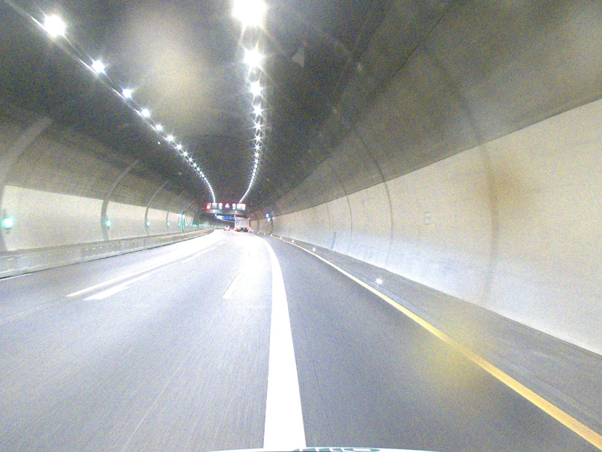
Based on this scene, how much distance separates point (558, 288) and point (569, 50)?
10.8 feet

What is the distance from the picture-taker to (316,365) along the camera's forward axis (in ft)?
22.4

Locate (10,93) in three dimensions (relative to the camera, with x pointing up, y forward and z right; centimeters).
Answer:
(480, 2297, -1102)

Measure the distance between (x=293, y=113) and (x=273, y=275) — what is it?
1127 cm

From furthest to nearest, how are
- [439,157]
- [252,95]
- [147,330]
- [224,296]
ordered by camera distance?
[252,95] > [439,157] > [224,296] > [147,330]

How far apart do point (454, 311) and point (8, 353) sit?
293 inches

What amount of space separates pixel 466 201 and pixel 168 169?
49.6m

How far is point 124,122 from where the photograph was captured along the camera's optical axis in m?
35.3

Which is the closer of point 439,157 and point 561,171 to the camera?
point 561,171

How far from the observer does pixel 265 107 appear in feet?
97.7

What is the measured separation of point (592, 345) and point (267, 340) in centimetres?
416

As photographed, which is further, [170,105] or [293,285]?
[170,105]

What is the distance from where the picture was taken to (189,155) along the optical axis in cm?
5707

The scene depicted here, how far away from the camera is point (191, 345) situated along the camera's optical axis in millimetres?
7721

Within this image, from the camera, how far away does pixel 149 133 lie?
40723 millimetres

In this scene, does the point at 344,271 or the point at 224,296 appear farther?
the point at 344,271

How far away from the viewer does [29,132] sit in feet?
89.9

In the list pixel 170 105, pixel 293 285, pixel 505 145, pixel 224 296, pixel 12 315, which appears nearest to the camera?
pixel 12 315

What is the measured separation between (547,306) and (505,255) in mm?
2125

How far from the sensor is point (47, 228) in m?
34.4

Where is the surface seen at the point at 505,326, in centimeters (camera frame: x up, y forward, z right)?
(-151, 961, 324)

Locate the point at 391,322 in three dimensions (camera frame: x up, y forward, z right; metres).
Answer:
(-1.50, 9.91, 1.47)

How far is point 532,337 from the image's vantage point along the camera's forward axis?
8.64 m
